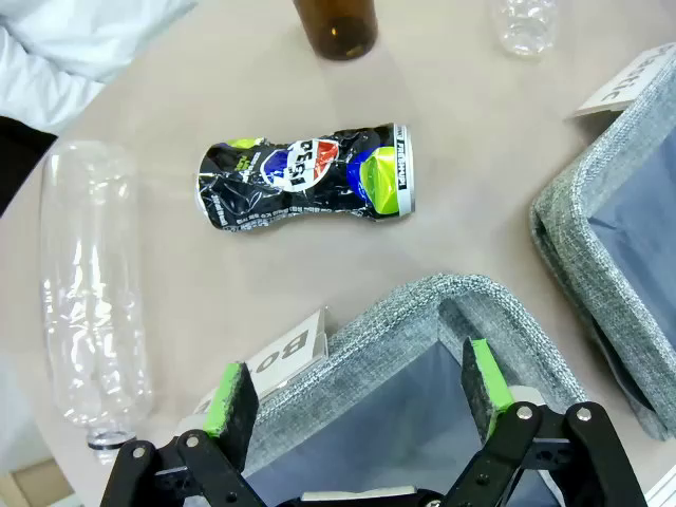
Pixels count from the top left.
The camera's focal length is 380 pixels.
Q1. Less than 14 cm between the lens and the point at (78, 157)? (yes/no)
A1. No.

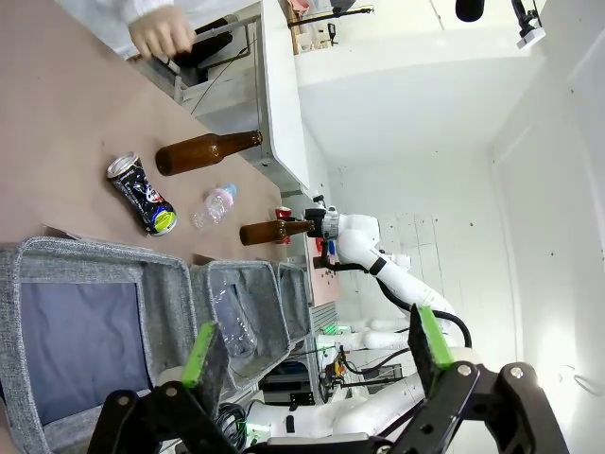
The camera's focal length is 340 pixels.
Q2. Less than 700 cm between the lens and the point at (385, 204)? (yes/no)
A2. Yes.

